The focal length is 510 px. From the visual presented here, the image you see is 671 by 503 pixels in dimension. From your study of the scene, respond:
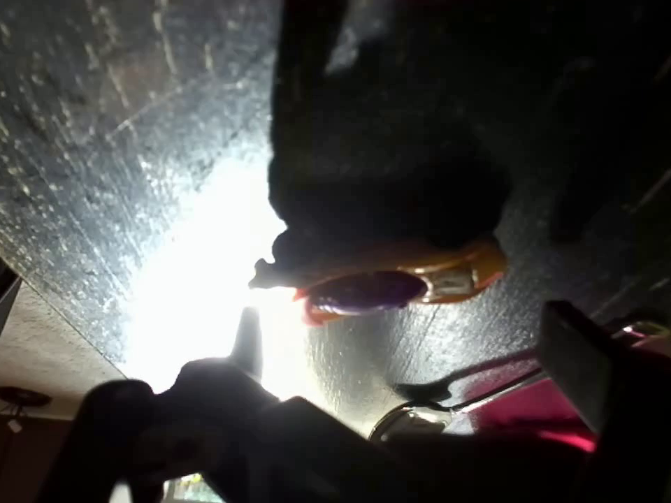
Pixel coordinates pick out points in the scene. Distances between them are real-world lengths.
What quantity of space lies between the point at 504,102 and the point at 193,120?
67 millimetres

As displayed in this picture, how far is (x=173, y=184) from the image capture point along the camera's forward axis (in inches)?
5.32

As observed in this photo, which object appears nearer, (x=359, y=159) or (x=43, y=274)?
(x=359, y=159)

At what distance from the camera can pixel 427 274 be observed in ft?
0.454

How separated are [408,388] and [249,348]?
0.180m

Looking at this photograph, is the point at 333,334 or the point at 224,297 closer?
the point at 224,297

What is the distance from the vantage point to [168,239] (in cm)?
16.0

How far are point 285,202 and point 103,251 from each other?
71 mm

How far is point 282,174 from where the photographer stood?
13.0cm

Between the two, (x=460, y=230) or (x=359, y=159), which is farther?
(x=460, y=230)

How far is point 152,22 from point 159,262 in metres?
0.097

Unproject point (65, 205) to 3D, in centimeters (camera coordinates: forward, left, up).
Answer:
(14.6, 7.9, 1.3)

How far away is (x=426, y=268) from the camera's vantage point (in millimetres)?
137

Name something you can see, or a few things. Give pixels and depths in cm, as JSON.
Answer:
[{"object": "shiny spoon", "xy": [414, 420], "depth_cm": 31.2}]

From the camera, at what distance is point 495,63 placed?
99mm

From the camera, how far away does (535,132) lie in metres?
0.115

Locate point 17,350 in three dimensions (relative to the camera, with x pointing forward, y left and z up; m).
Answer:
(1.623, 1.038, -0.323)

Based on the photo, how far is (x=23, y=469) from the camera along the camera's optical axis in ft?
7.044
